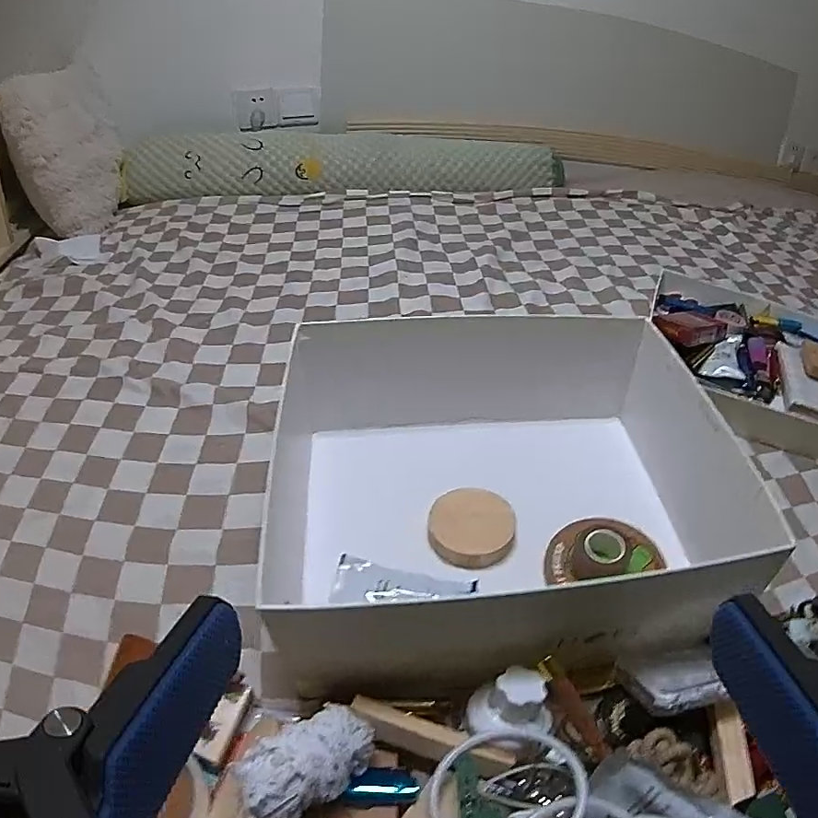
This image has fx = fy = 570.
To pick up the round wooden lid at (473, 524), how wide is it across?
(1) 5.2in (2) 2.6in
2
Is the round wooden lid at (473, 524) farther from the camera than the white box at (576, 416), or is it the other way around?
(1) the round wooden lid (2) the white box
2
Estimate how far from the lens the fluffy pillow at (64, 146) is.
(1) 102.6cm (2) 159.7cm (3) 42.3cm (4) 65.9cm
4
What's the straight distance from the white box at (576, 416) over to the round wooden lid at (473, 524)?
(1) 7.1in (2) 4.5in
1
